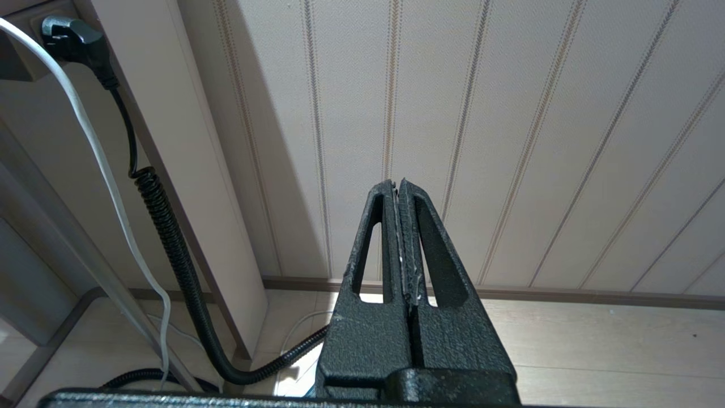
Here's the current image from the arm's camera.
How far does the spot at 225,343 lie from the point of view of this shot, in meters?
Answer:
0.823
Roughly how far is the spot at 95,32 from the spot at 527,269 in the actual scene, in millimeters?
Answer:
870
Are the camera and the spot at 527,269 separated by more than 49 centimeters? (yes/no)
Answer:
Yes.
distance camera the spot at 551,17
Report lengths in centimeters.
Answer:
49.6
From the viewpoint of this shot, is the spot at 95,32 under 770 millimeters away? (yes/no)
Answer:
Yes.
